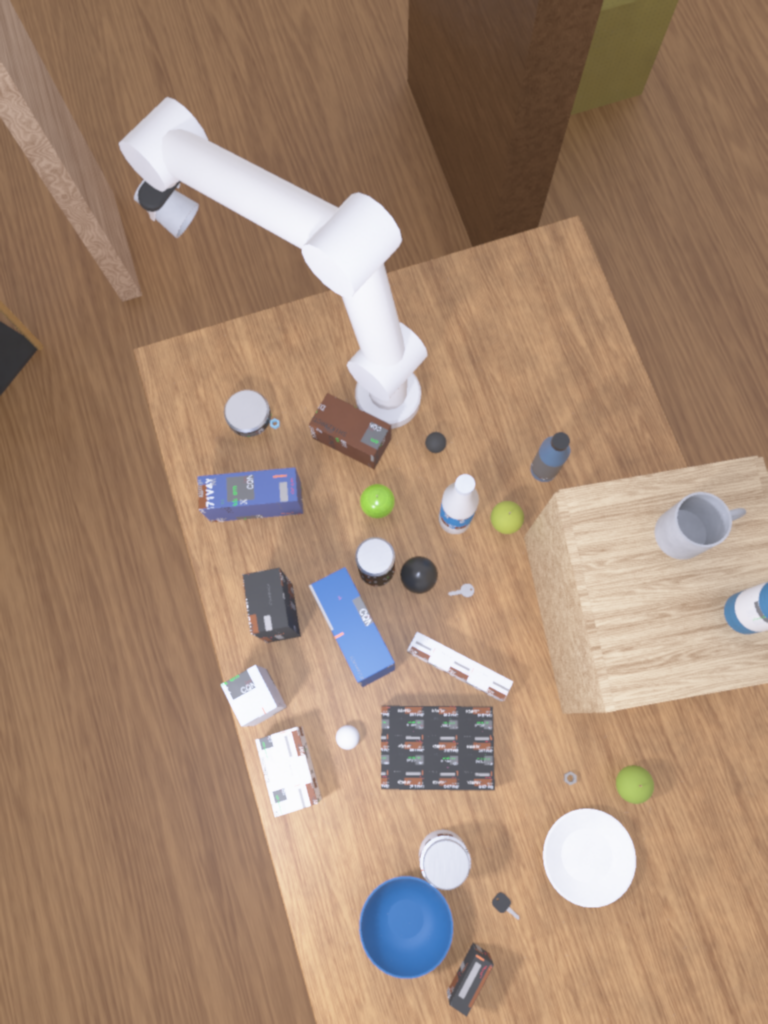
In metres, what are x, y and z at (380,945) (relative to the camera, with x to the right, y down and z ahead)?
(-0.006, 0.695, 1.332)

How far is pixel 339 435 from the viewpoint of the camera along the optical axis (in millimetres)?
1475

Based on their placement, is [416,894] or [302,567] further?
[302,567]

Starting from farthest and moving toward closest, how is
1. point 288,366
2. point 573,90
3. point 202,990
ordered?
point 202,990
point 573,90
point 288,366

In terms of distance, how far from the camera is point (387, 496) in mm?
1475

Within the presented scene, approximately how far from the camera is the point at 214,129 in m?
2.702

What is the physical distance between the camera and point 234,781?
87.13 inches

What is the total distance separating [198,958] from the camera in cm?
211.1

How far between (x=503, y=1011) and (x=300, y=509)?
88.6 centimetres

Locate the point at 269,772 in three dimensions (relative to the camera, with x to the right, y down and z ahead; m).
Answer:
(-0.185, 0.422, 1.344)

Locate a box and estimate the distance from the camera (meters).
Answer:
(288, 771), 1.344 meters

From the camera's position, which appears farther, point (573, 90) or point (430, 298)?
point (573, 90)

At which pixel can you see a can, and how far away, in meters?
[247,413], 1.536 meters

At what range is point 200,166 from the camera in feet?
4.003

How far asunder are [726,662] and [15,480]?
6.659 ft

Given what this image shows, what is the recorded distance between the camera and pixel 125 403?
2477 mm

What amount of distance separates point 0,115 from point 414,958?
6.014 feet

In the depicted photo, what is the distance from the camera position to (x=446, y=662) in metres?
1.408

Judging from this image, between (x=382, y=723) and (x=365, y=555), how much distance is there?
28.2 centimetres
